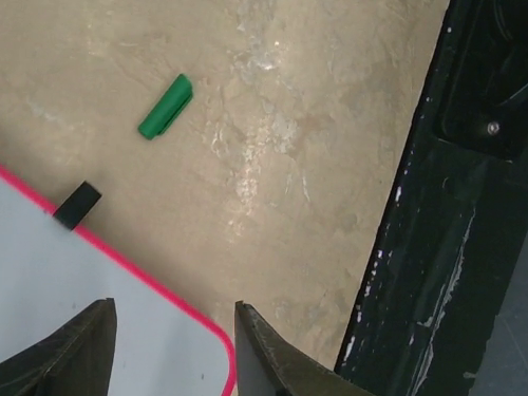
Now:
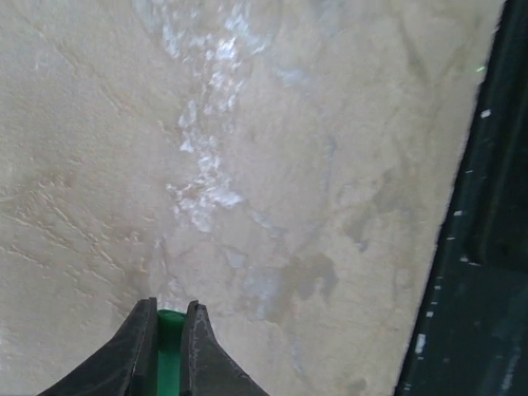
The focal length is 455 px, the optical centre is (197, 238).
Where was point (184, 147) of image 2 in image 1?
[239, 27]
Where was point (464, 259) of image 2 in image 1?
[433, 135]
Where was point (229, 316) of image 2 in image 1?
[261, 146]
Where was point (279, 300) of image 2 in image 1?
[296, 141]
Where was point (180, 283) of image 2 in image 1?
[230, 117]
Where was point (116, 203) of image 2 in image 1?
[195, 57]
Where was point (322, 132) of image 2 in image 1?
[330, 29]
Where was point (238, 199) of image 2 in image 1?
[271, 66]
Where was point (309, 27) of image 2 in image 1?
out of view
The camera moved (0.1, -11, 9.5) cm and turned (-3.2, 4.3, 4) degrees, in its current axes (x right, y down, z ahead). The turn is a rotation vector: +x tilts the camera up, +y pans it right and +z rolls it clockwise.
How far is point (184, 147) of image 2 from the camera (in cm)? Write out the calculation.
Match in image 1: (239, 27)
Lens distortion: small
Corrected for the turn = (239, 27) rotated by (3.2, -4.3, -4) degrees = (189, -5)
Parallax in y = -5 - 147 = -152 px
Pixels from centre = -5 - 238 = -243 px
Depth = (focal length * move down - pixels from centre * move ahead) / parallax = (455 * (-11) - (-243) * 9.5) / (-152) = (-5005 - (-2308.5)) / (-152) = -2696.5 / (-152) = 17.7 cm
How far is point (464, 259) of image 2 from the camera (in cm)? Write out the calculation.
Match in image 1: (433, 135)
Lens distortion: small
Corrected for the turn = (433, 135) rotated by (3.2, -4.3, -4) degrees = (386, 97)
Parallax in y = 97 - 259 = -162 px
Pixels from centre = 97 - 238 = -141 px
Depth = (focal length * move down - pixels from centre * move ahead) / parallax = (455 * (-11) - (-141) * 9.5) / (-162) = (-5005 - (-1339.5)) / (-162) = -3665.5 / (-162) = 22.6 cm
